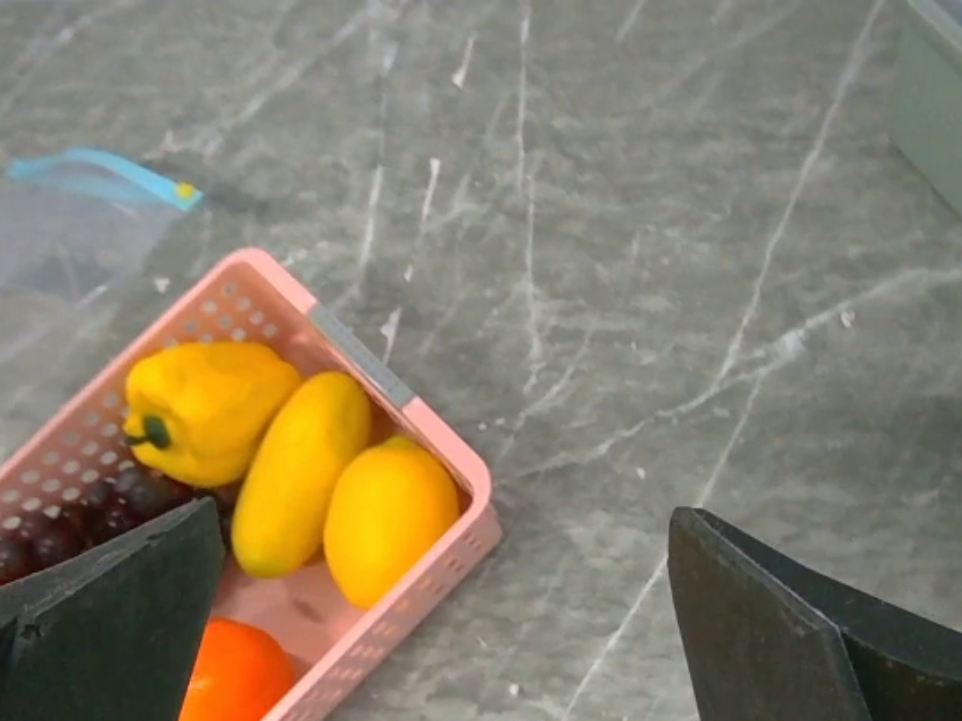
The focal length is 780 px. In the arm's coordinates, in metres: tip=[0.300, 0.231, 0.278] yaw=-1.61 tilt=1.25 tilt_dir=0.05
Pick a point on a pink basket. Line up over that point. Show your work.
Pink basket: pixel (245, 303)
Going straight down, the gripper lands at: (598, 651)
Error right in the image ≈ -0.186 m
Error up in the image ≈ 0.191 m
Image right, in the arm's axes = (cos(yaw), sin(yaw)) = (cos(-1.61), sin(-1.61)) = (-0.039, -0.999)
Image up, in the arm's axes = (-sin(yaw), cos(yaw)) = (0.999, -0.039)
Move = error right × image right + error up × image up = -0.186 × (-0.039, -0.999) + 0.191 × (0.999, -0.039) = (0.198, 0.178) m
New position = tip + move = (0.300, 0.231) + (0.198, 0.178) = (0.498, 0.409) m
Distance to move = √(0.198² + 0.178²) = 0.266 m
Lined up before moving (within 0.02 m)? 0.266 ≥ 0.02, so no
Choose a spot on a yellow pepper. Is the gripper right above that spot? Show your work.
Yellow pepper: pixel (210, 389)
Going straight down, the gripper lands at: (598, 651)
Error right in the image ≈ -0.183 m
Error up in the image ≈ 0.126 m
Image right, in the arm's axes = (cos(yaw), sin(yaw)) = (cos(-1.61), sin(-1.61)) = (-0.039, -0.999)
Image up, in the arm's axes = (-sin(yaw), cos(yaw)) = (0.999, -0.039)
Move = error right × image right + error up × image up = -0.183 × (-0.039, -0.999) + 0.126 × (0.999, -0.039) = (0.133, 0.178) m
New position = tip + move = (0.300, 0.231) + (0.133, 0.178) = (0.433, 0.409) m
Distance to move = √(0.133² + 0.178²) = 0.222 m
Lined up (within 0.02 m)? 0.222 ≥ 0.02, so no
